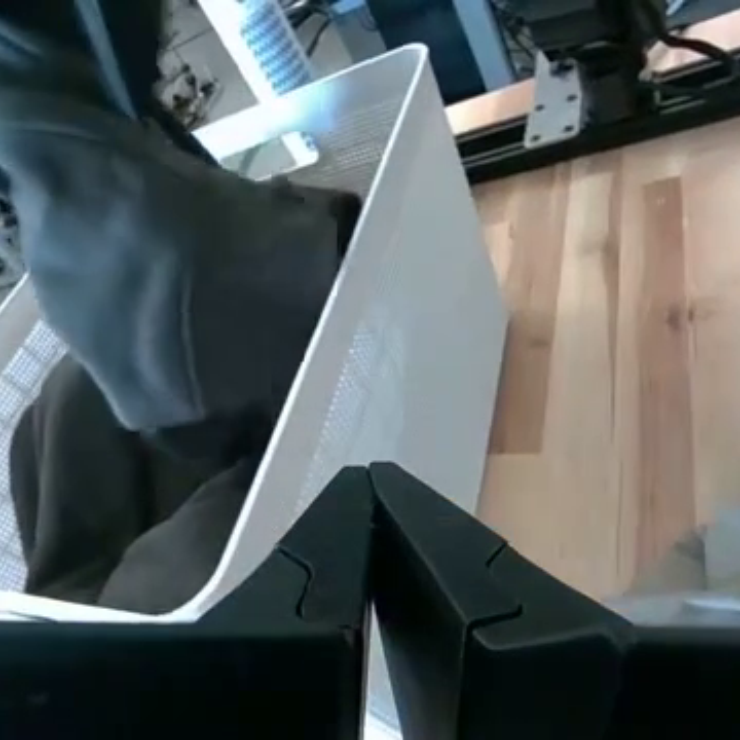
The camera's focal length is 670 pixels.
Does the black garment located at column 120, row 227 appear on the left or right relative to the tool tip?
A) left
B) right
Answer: A) left
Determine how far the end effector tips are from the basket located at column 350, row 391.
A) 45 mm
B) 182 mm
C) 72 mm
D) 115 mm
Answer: B) 182 mm
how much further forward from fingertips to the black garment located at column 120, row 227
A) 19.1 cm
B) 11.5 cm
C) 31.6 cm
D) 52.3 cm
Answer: A) 19.1 cm
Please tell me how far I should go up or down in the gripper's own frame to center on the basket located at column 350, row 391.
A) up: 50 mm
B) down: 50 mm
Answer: B) down: 50 mm
